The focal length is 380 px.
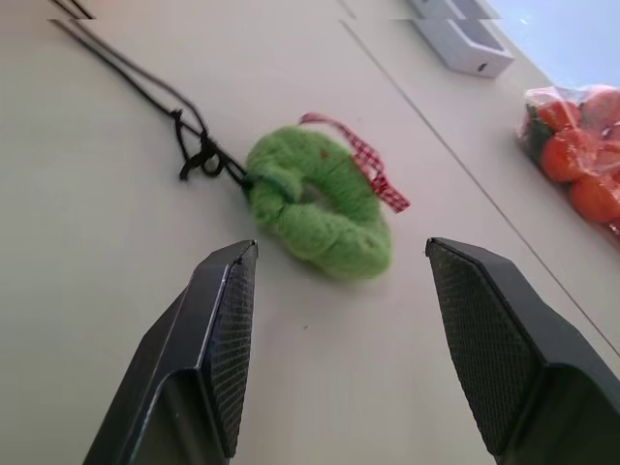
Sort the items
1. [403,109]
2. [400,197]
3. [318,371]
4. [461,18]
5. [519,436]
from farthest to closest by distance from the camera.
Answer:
[461,18] → [403,109] → [400,197] → [318,371] → [519,436]

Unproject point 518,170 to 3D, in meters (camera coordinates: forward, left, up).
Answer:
(0.321, -0.180, 0.051)

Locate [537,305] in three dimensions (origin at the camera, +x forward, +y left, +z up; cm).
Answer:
(6.5, -3.9, -1.3)

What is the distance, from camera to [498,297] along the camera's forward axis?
6.8 centimetres

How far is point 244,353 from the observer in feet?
0.269

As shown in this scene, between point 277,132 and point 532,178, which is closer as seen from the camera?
point 277,132

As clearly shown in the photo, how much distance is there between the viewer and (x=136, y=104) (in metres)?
0.159

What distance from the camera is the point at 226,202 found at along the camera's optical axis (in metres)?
0.155

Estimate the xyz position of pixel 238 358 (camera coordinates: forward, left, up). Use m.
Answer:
(0.076, 0.013, -0.026)

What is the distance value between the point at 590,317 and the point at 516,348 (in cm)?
23.4

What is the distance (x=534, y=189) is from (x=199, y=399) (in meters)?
0.332

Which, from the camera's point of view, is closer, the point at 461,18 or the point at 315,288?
the point at 315,288

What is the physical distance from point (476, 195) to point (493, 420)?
0.716 ft

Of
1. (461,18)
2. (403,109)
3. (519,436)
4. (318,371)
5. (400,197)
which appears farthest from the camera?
(461,18)

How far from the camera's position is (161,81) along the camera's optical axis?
0.567ft

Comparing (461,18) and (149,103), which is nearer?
(149,103)

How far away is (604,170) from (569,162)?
0.036 metres

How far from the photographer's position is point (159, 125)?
0.159 meters

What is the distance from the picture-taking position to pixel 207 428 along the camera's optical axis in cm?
6.3

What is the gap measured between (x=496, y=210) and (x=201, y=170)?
20.4 centimetres

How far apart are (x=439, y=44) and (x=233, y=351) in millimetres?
398

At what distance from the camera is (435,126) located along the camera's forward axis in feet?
0.962

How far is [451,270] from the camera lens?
87 millimetres
